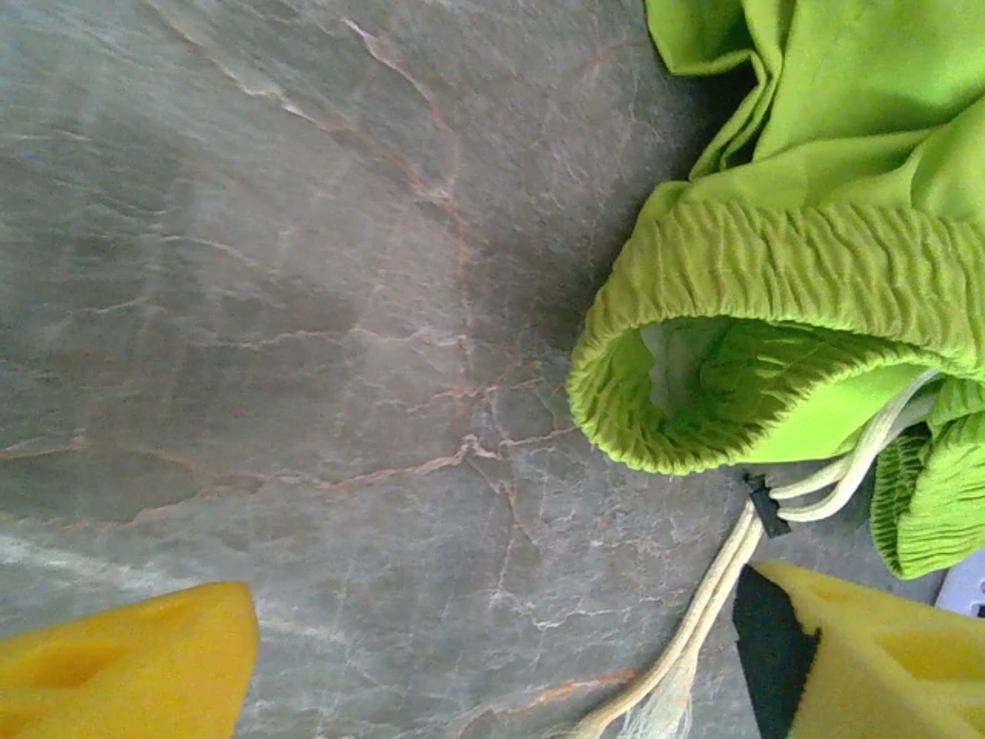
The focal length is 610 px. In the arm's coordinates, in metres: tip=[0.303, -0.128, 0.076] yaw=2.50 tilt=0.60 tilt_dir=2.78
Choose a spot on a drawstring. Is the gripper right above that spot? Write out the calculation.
Drawstring: at (665, 716)
Going straight down, the gripper lands at: (344, 451)
Error right in the picture ≈ 0.119 m
Error up in the picture ≈ -0.146 m
Picture right, in the arm's axes = (cos(yaw), sin(yaw)) = (cos(2.50), sin(2.50)) = (-0.801, 0.598)
Picture up, in the arm's axes = (-sin(yaw), cos(yaw)) = (-0.598, -0.801)
Move = error right × picture right + error up × picture up = 0.119 × (-0.801, 0.598) + (-0.146) × (-0.598, -0.801) = (-0.008, 0.188) m
New position = tip + move = (0.303, -0.128) + (-0.008, 0.188) = (0.295, 0.060) m
Distance to move = √((-0.008)² + 0.188²) = 0.188 m
Lined up (within 0.02 m)? 0.188 ≥ 0.02, so no
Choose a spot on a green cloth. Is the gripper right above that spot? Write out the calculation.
Green cloth: at (785, 285)
Going straight down, the gripper lands at: (344, 451)
Error right in the picture ≈ 0.081 m
Error up in the picture ≈ 0.039 m
Picture right, in the arm's axes = (cos(yaw), sin(yaw)) = (cos(2.50), sin(2.50)) = (-0.801, 0.598)
Picture up, in the arm's axes = (-sin(yaw), cos(yaw)) = (-0.598, -0.801)
Move = error right × picture right + error up × picture up = 0.081 × (-0.801, 0.598) + 0.039 × (-0.598, -0.801) = (-0.088, 0.017) m
New position = tip + move = (0.303, -0.128) + (-0.088, 0.017) = (0.215, -0.111) m
Distance to move = √((-0.088)² + 0.017²) = 0.090 m
Lined up (within 0.02 m)? 0.090 ≥ 0.02, so no
